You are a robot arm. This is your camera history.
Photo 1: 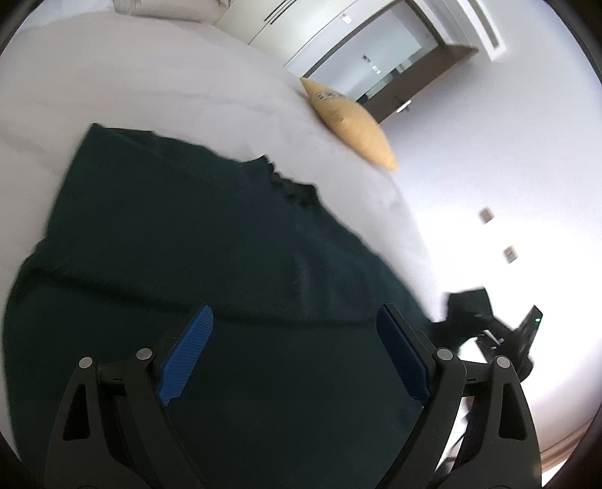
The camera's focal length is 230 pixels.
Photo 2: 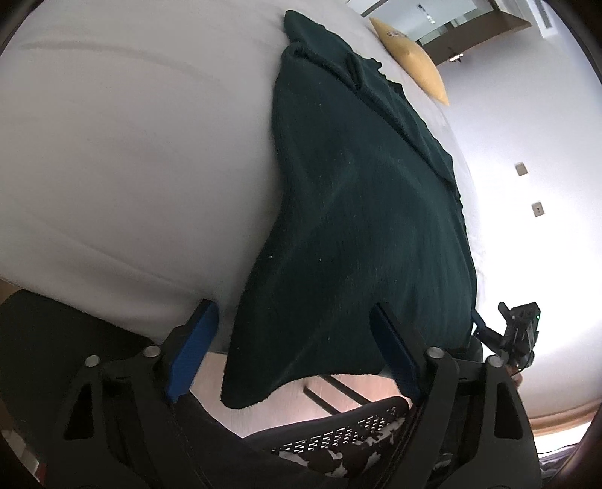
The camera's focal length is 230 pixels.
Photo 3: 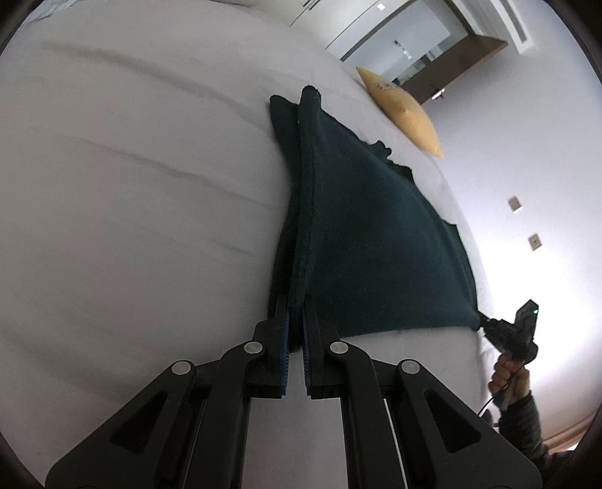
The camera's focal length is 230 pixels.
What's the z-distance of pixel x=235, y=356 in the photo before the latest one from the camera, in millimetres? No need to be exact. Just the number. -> 114
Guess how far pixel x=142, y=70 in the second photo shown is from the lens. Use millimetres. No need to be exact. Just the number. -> 110
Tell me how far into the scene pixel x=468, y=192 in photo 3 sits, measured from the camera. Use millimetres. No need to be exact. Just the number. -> 1583
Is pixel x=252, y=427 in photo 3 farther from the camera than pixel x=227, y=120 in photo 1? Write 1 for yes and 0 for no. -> 0
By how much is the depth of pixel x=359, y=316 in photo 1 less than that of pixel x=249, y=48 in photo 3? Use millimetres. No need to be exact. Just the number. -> 47
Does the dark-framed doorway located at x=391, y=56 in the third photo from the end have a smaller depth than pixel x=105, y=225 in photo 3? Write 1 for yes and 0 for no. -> 0
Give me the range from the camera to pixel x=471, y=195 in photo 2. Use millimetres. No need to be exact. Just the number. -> 628
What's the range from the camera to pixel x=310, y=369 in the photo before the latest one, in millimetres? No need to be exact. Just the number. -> 139
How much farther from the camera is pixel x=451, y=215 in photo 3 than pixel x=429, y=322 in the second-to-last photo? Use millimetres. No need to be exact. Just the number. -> 392
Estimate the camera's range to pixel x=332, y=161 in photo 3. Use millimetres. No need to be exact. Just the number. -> 220
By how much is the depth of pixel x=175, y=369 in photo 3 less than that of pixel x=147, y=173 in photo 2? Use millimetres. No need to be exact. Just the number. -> 50
